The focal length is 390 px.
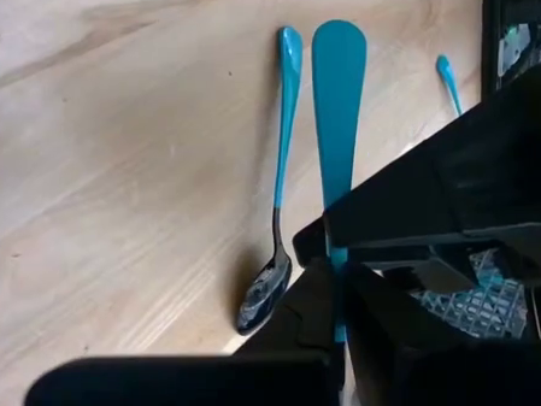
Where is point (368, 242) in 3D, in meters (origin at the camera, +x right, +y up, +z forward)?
(0.026, -0.010, 0.101)

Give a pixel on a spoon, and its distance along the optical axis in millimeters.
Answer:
[274,262], 245 millimeters

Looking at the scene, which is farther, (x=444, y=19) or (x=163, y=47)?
(x=444, y=19)

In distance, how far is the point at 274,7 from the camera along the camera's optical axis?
0.729 ft

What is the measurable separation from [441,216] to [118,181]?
0.14 meters

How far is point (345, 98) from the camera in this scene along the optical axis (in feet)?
0.32

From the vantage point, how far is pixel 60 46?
15.2 cm

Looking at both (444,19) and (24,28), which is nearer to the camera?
(24,28)

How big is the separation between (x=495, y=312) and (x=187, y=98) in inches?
15.28

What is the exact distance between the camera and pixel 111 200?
180mm

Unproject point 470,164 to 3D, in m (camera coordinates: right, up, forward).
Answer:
(0.056, 0.011, 0.106)

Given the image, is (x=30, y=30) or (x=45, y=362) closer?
(x=30, y=30)

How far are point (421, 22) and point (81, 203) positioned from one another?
1.085ft

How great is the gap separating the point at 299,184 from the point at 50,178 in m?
0.16

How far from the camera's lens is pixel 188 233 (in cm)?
21.5

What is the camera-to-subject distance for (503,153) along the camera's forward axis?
4.22 inches

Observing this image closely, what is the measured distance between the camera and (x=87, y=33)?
0.16 m

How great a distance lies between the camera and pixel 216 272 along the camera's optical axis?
23.7cm
